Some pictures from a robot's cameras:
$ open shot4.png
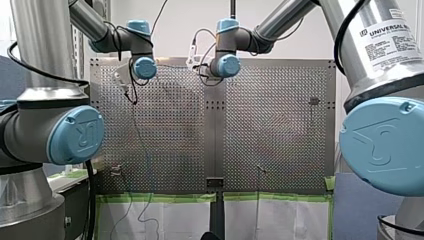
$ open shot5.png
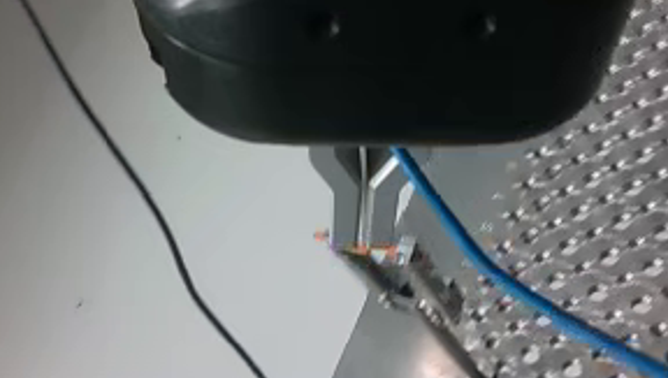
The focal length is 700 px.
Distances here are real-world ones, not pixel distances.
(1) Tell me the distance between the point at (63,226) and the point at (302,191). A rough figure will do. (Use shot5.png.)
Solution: 0.6 metres.
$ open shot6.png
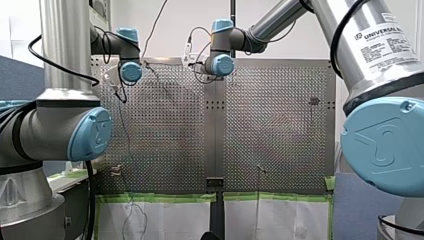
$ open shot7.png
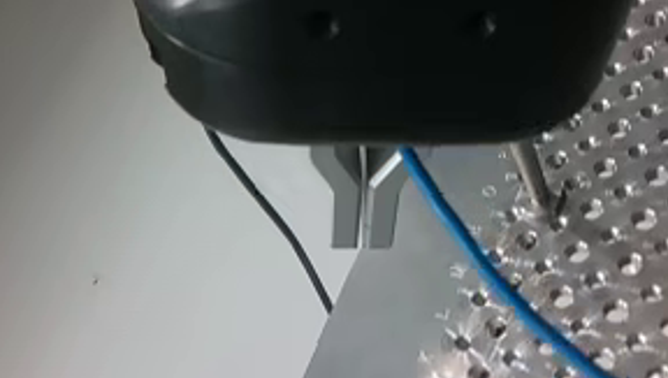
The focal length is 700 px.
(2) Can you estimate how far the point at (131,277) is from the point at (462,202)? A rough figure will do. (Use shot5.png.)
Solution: 1.1 metres.
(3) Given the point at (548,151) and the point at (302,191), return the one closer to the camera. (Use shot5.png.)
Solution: The point at (548,151).
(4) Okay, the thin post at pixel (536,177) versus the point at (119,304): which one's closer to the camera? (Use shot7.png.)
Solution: The thin post at pixel (536,177).
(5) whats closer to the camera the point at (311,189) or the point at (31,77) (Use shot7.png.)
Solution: The point at (311,189).
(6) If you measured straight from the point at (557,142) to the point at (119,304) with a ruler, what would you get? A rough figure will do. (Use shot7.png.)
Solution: 1.1 metres.
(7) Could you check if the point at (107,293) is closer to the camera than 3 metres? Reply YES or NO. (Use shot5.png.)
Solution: YES.
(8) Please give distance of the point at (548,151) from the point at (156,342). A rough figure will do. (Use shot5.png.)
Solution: 1.0 metres.
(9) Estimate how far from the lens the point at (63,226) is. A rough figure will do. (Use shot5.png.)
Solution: 1.5 metres.
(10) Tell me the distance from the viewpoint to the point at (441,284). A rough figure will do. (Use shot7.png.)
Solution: 0.3 metres.
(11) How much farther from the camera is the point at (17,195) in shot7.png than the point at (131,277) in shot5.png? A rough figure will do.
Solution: 0.2 metres.
